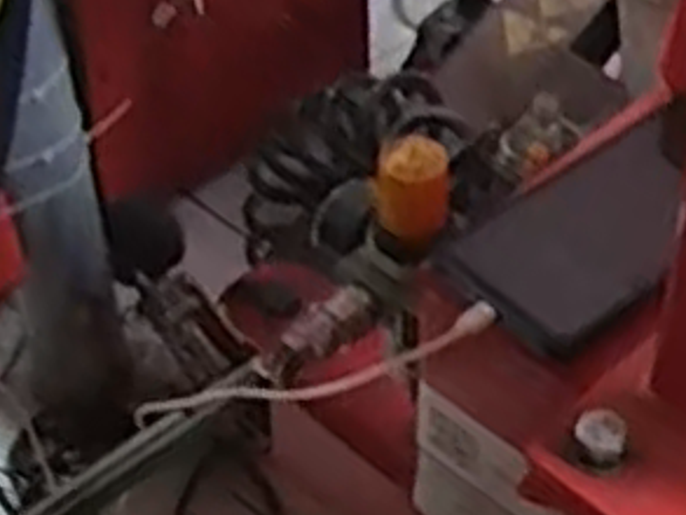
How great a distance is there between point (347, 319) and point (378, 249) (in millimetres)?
42

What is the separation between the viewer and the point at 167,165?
4.111 feet

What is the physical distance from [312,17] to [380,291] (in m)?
0.707

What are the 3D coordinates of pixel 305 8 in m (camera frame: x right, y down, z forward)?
(-0.031, -0.223, 1.301)

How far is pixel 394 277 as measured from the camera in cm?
64.7

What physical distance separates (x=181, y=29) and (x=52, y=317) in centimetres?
25.5

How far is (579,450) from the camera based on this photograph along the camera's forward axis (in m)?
0.499

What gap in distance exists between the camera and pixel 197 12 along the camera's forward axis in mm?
1185

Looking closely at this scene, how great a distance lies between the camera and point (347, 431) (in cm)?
72.5

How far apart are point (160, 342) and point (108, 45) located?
0.236 m

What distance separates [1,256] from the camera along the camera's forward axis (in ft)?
3.319

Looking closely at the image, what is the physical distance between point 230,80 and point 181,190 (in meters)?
0.108

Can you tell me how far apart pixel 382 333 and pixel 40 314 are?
521 millimetres

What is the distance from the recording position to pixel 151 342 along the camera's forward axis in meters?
1.166

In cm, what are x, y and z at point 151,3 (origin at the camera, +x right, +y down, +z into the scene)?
(-14.4, -19.4, 112.6)

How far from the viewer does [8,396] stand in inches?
47.13

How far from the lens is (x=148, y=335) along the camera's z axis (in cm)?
116.1

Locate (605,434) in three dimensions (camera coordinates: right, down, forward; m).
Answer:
(0.093, 0.063, 0.494)
